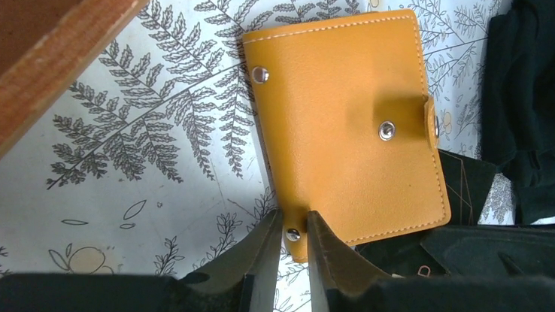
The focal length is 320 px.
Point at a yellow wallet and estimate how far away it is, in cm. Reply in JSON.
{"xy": [345, 101], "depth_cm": 14.0}
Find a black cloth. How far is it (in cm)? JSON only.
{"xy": [549, 70], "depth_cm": 26.9}
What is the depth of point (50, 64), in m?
0.056
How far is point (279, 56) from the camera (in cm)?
12.9
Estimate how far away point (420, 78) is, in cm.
14.8
